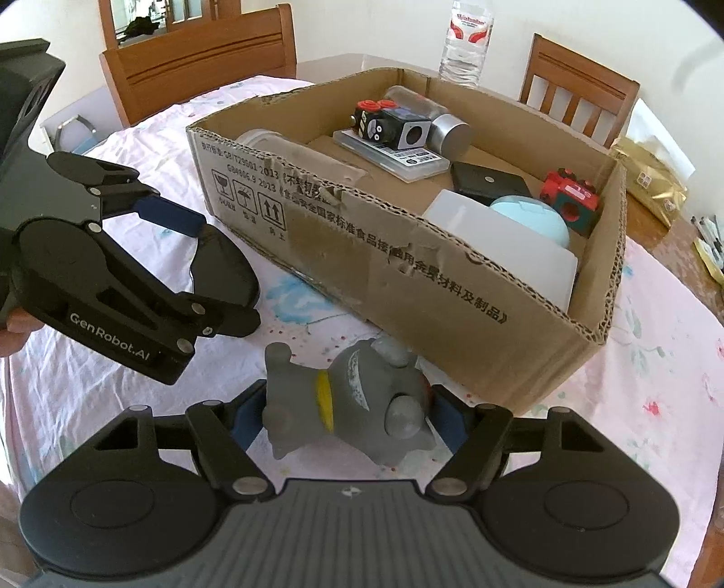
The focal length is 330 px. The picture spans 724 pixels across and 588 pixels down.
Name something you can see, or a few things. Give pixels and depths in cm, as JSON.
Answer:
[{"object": "grey toy dog", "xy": [353, 403], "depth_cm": 11.5}]

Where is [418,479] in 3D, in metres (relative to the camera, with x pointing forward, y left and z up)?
(0.137, -0.031, -0.077)

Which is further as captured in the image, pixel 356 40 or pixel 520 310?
pixel 356 40

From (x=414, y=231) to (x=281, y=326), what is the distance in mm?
98

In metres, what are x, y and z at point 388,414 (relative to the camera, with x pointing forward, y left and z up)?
(0.112, -0.013, -0.036)

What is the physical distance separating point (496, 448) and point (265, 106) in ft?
0.83

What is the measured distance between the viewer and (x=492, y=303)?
0.11 m

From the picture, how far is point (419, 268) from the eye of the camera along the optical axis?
0.420ft

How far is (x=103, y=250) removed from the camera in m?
0.11

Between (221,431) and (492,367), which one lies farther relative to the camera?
(492,367)

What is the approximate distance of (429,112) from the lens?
0.25m

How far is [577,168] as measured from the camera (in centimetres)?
24.1

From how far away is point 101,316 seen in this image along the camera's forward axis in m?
0.09

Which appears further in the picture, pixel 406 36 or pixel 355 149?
pixel 406 36

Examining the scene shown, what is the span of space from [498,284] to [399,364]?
0.05 m

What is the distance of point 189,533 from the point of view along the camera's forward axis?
1.50 inches

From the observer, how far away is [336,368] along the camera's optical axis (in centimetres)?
12.4

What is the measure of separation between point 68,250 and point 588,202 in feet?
1.05
